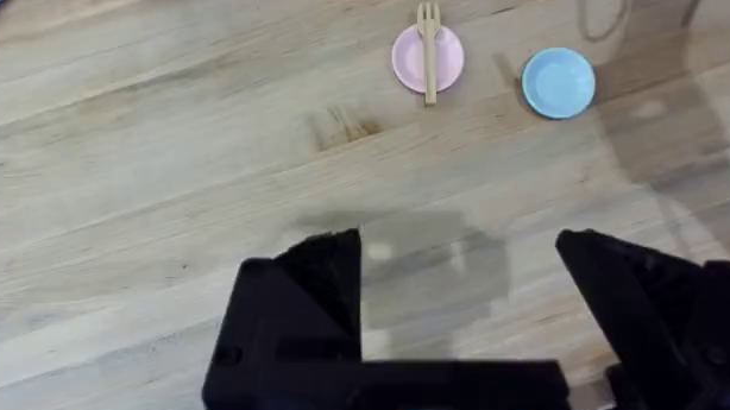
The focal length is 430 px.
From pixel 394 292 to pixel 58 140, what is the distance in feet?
1.336

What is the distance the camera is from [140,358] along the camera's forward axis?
46.0 centimetres

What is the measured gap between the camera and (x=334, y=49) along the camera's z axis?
48.9 centimetres

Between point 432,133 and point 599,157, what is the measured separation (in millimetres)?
187

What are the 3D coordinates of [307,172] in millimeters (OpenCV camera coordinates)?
(-64, -35, 478)

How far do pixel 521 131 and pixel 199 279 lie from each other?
39.0cm

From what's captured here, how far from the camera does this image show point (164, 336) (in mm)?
462

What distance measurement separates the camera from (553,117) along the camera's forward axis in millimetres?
475

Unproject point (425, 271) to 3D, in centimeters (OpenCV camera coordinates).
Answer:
(6.5, 7.2, 47.0)

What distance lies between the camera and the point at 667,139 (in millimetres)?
484

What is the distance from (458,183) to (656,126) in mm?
231

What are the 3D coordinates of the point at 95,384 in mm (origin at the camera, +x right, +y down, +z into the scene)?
(-287, 192, 458)

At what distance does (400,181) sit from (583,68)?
0.777ft

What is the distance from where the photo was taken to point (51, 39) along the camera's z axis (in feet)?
1.599

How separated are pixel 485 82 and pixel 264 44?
0.252 m

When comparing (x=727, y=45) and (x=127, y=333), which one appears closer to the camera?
(x=127, y=333)

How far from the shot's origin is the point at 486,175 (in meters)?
0.479

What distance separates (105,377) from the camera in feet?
1.504

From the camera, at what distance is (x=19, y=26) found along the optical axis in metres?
0.488
